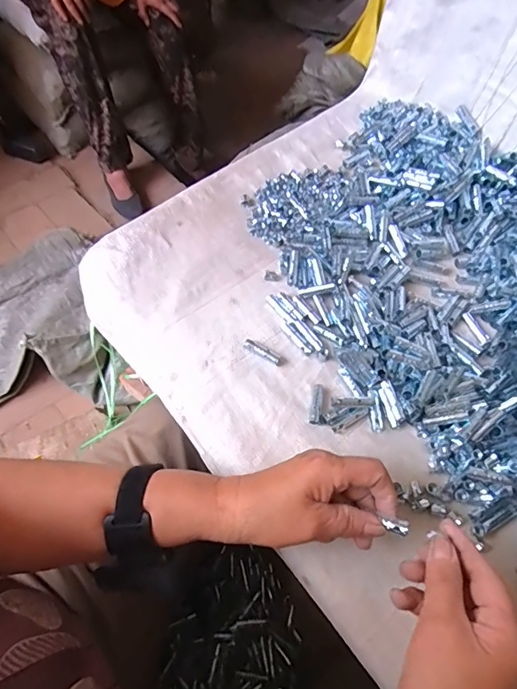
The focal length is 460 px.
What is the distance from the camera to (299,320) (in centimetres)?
50.6

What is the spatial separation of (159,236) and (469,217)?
14.84 inches

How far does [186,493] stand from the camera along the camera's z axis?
1.148 ft

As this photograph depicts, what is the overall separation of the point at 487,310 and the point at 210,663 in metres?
0.552

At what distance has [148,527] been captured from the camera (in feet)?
1.126

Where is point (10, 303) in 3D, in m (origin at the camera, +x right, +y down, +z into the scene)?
(-0.555, -0.092, 1.042)

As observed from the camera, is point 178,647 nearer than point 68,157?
Yes

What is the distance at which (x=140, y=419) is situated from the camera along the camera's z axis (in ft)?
1.887

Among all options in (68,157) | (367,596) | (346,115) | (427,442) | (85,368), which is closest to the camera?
(367,596)

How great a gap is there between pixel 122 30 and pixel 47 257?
659mm

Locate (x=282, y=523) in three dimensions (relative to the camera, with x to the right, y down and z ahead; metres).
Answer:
(0.017, 0.129, 0.329)

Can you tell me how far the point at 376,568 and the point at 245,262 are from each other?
1.142ft

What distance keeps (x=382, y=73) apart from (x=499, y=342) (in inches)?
16.26

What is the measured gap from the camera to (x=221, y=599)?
65.5 centimetres

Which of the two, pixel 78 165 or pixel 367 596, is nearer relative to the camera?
pixel 367 596

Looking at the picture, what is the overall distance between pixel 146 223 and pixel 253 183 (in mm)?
149

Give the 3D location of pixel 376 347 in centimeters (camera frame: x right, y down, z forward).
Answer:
(12.5, 0.3, 49.0)

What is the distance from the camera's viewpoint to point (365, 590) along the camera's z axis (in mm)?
382

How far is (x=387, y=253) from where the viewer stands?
0.554 m

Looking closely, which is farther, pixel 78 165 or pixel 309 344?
pixel 78 165

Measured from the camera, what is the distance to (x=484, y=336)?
19.93 inches

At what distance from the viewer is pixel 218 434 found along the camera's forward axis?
0.448 metres

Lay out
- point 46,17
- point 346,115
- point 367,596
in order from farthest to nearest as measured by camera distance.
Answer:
point 46,17
point 346,115
point 367,596
